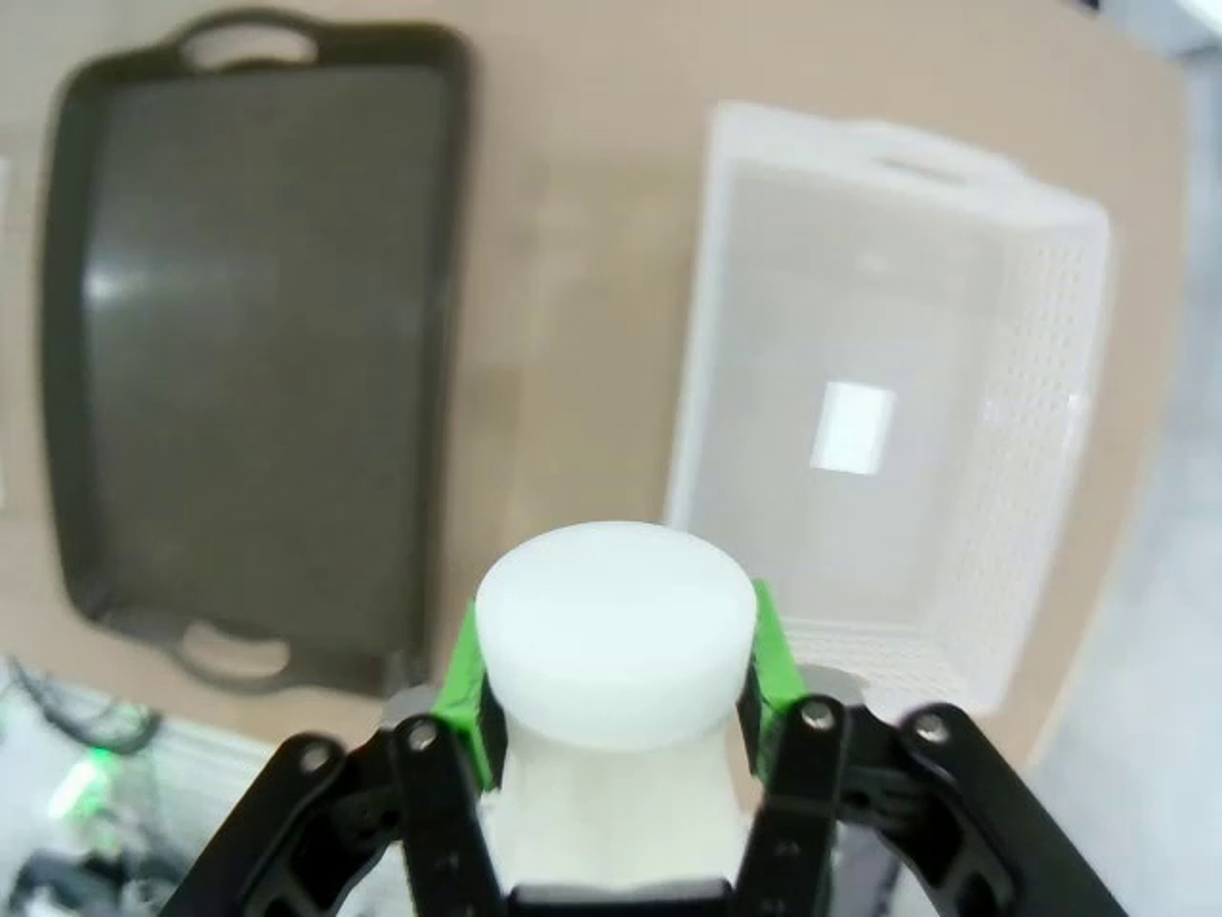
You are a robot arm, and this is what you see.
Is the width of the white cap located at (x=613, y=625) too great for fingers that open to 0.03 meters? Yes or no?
Yes.

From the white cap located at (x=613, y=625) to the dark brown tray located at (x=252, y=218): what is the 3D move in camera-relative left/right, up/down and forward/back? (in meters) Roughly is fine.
left: 0.20, up: 0.17 and forward: 0.22

